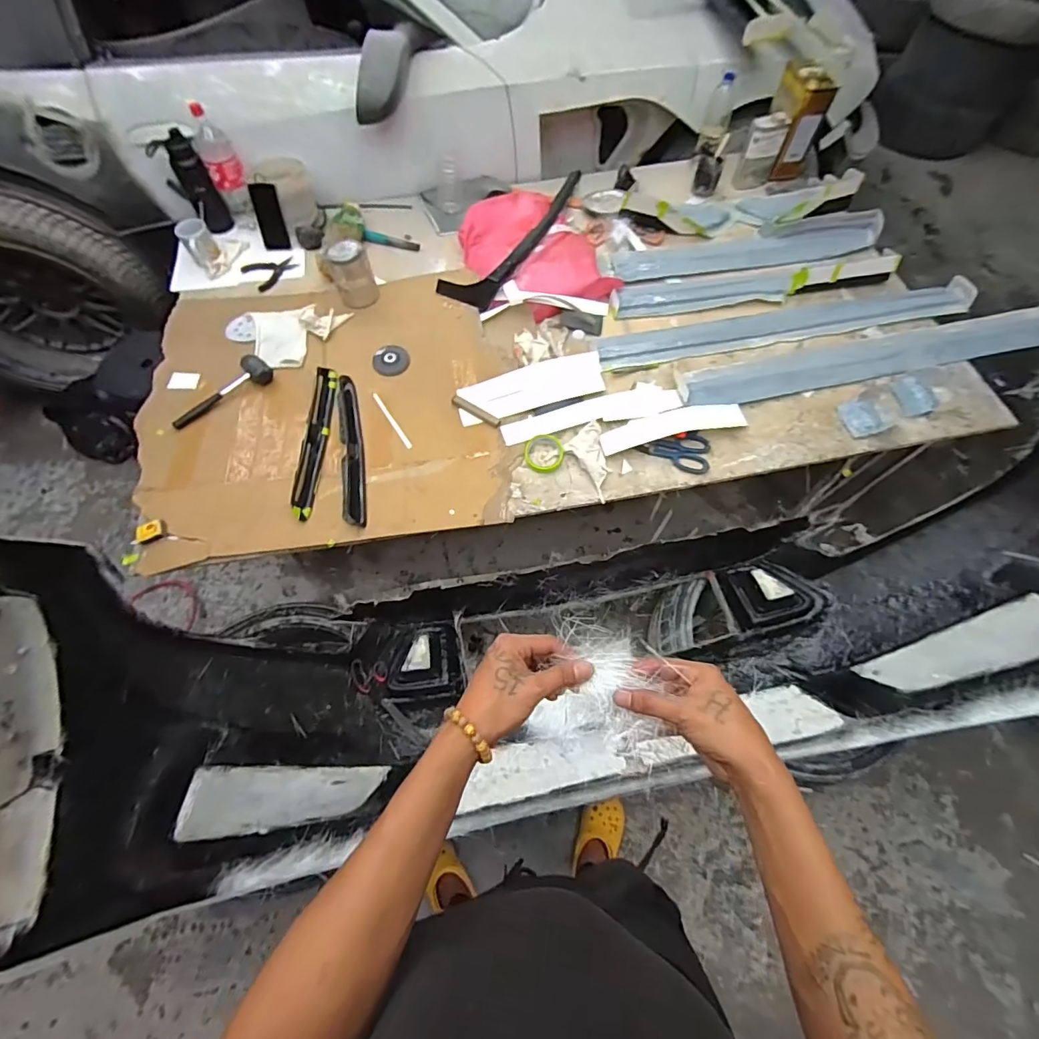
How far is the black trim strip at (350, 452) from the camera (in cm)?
111.5
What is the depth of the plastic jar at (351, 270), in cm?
128.1
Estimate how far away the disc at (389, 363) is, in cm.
123.7
